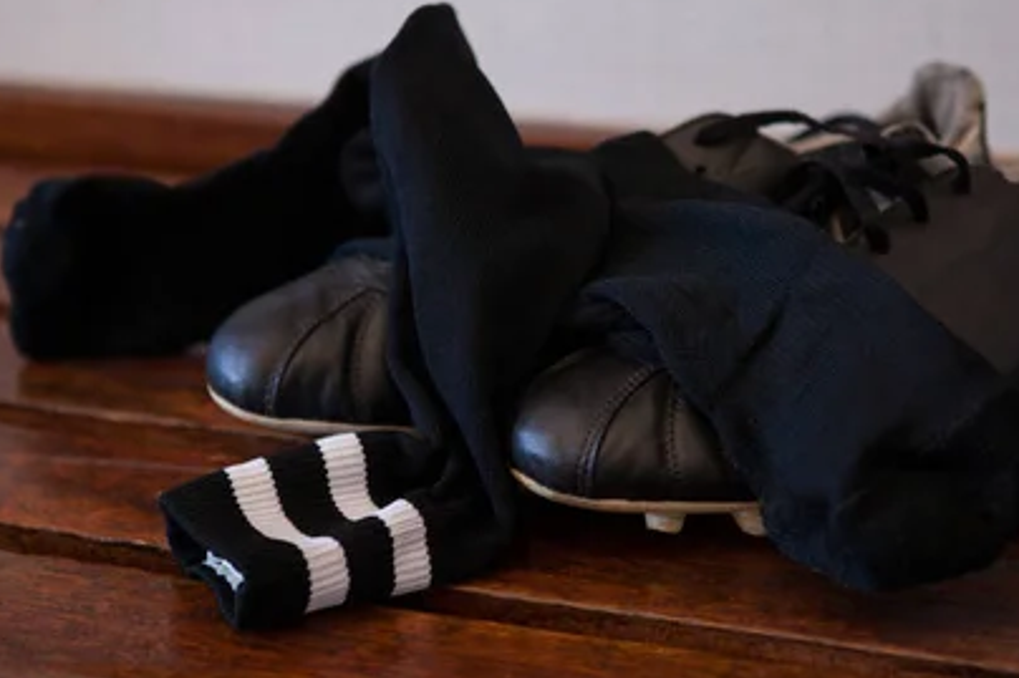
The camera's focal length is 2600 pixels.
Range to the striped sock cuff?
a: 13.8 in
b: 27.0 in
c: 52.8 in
b
